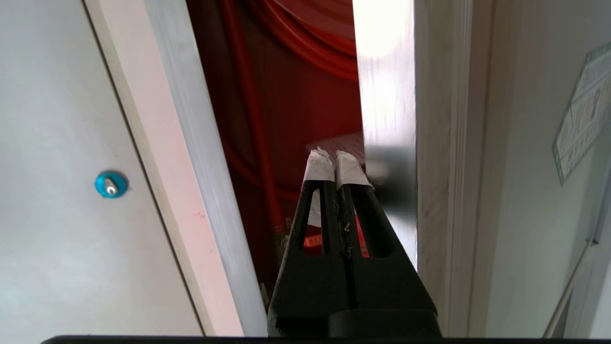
The front-to-back separation from point (54, 38) back to point (136, 284) is 15.2 cm.
The z-distance from the camera to point (176, 325) is 64.7 cm.
The depth of point (273, 144) exceeds that of point (221, 231) by 15.2 cm.
The actual distance between point (136, 284) and point (102, 177) is close to 22.4 cm.
The distance between the camera and point (102, 177) comes out to 51.8 cm.
The distance of point (54, 38) from point (302, 51) is about 35.6 cm.
Straight-line distance, point (273, 144) to point (176, 325): 44.8 cm.
The depth at point (302, 51) is 44.3 cm.
